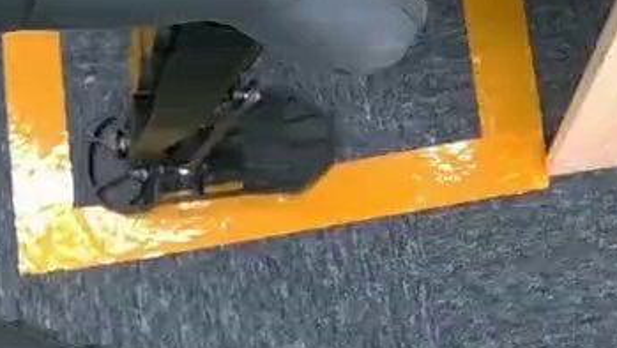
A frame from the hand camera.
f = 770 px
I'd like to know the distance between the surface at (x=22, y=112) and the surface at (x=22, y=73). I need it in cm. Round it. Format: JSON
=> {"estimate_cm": 4}
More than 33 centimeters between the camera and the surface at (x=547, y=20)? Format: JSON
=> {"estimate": true}
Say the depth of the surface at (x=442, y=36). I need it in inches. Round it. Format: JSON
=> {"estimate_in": 31}
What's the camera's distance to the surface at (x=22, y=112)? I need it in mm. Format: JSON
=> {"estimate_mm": 858}
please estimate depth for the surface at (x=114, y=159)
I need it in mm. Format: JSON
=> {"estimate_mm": 797}
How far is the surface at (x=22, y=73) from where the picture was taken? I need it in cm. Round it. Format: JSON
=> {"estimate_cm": 87}
